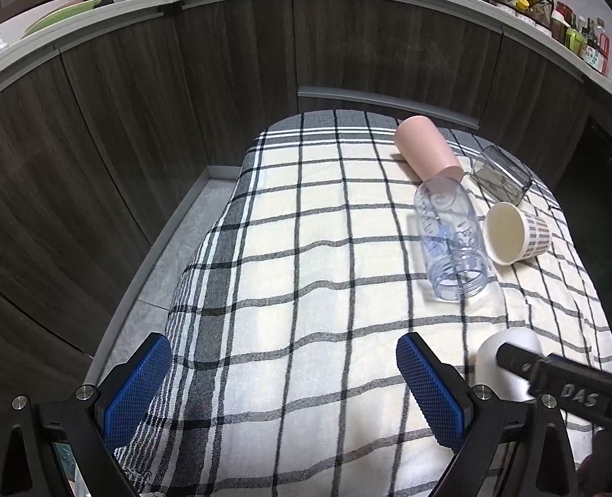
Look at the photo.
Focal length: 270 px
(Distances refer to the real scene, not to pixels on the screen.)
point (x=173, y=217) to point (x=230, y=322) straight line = 79.0 centimetres
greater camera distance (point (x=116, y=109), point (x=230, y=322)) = Point (x=116, y=109)
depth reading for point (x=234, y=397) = 18.1 centimetres
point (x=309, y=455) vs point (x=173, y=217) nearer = Point (x=309, y=455)
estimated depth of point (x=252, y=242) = 29.0 centimetres
